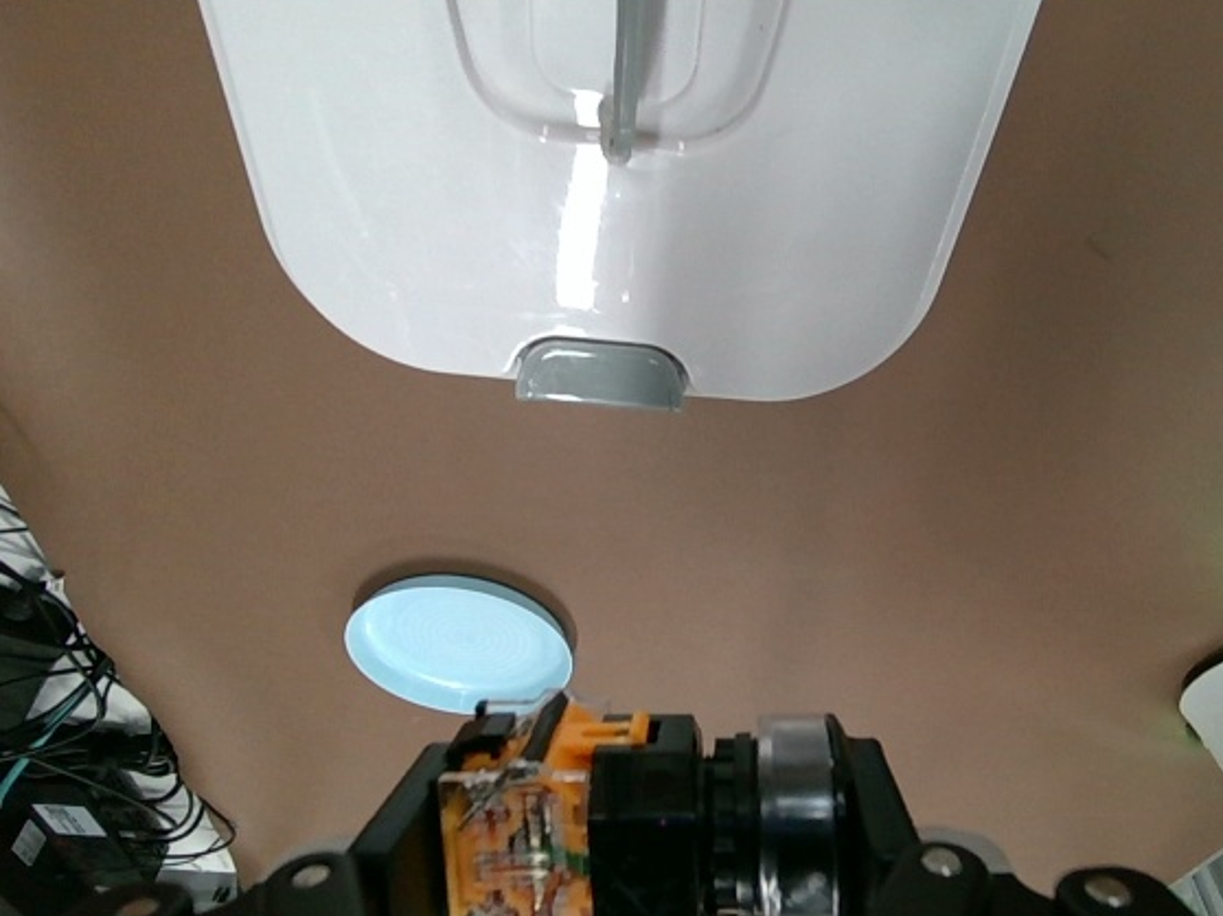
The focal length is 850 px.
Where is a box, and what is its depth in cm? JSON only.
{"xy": [441, 196], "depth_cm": 27.8}
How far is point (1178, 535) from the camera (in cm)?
62.0
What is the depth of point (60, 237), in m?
0.46
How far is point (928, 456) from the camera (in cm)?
56.7
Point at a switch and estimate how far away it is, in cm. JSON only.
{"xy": [603, 836], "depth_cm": 12.7}
